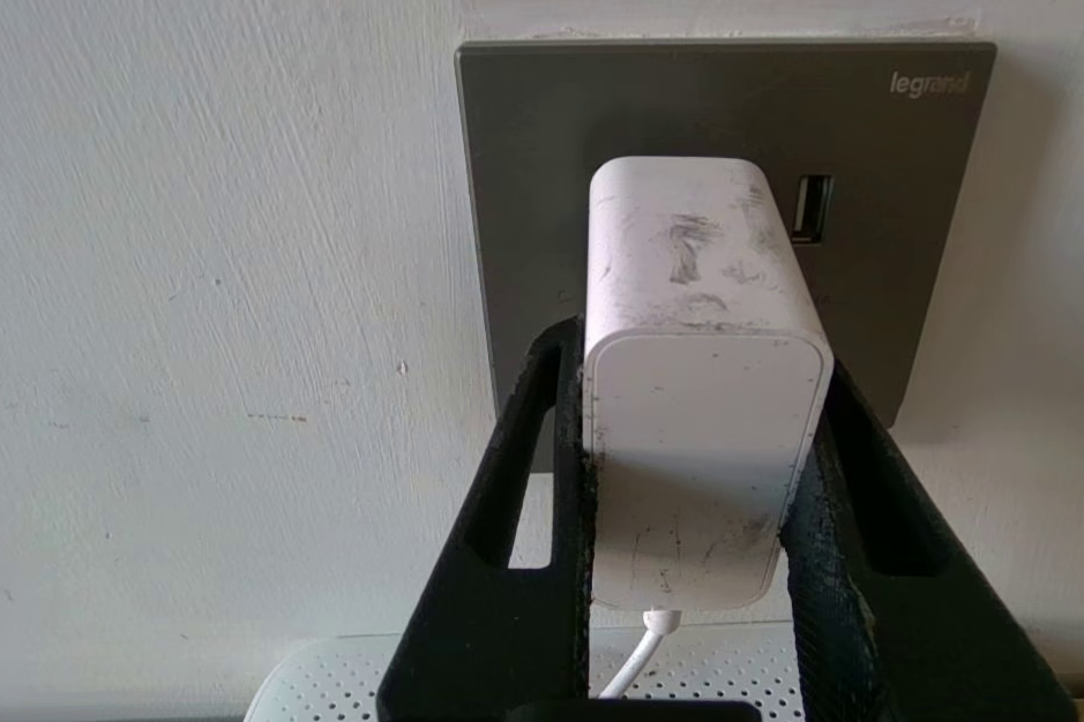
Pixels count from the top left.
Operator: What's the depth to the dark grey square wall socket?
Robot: About 12.5 centimetres
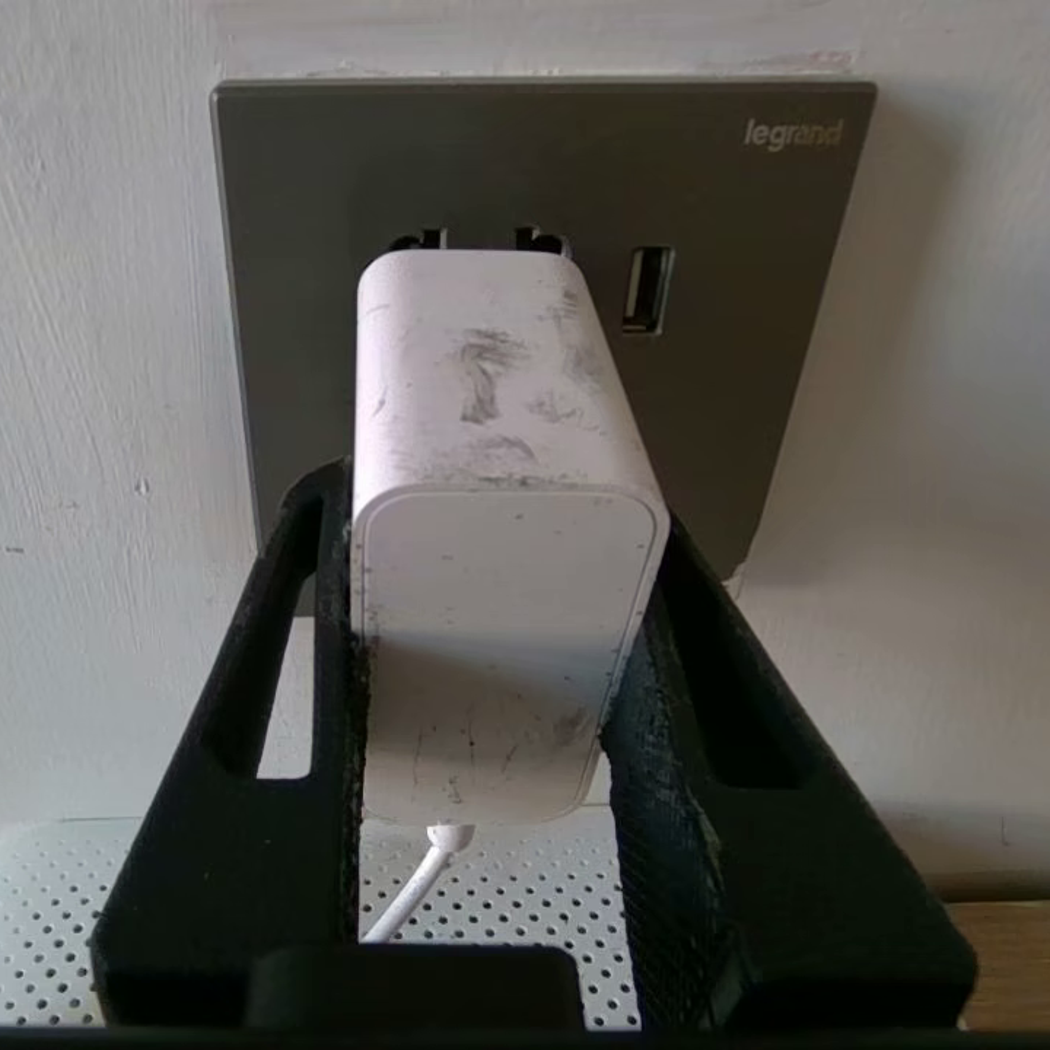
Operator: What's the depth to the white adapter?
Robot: About 8.7 centimetres
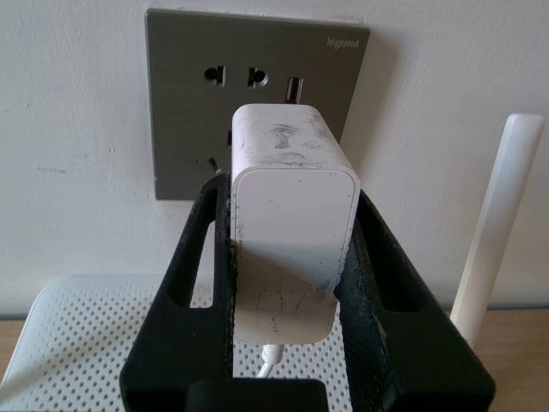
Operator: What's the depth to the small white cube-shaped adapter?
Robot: About 8.6 centimetres
